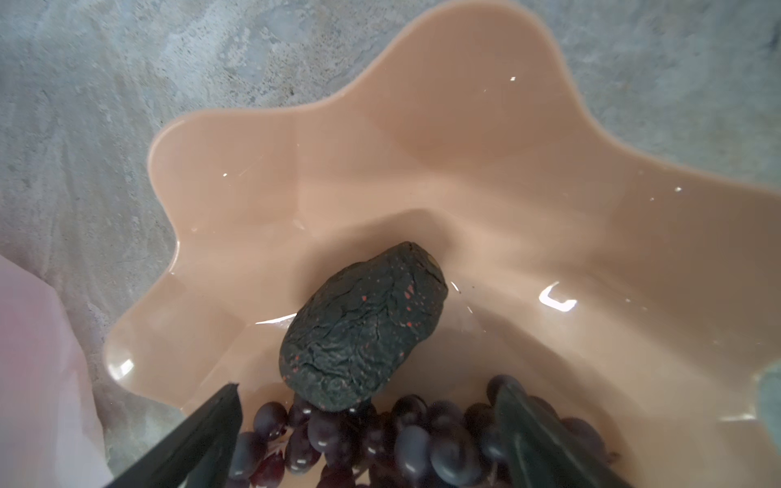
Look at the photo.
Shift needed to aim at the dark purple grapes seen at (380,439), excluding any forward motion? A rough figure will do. 3 mm right and 49 mm down, roughly.
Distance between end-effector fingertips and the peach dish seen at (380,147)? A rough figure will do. 85 mm, roughly.
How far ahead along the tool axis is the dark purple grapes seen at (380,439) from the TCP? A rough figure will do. That'd be 16 mm.
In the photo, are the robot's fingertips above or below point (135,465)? The robot's fingertips appear above point (135,465) in the photo.
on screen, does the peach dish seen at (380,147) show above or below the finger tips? The peach dish seen at (380,147) appears above the finger tips in the picture.
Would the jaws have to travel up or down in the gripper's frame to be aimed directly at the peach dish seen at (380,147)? Move up.
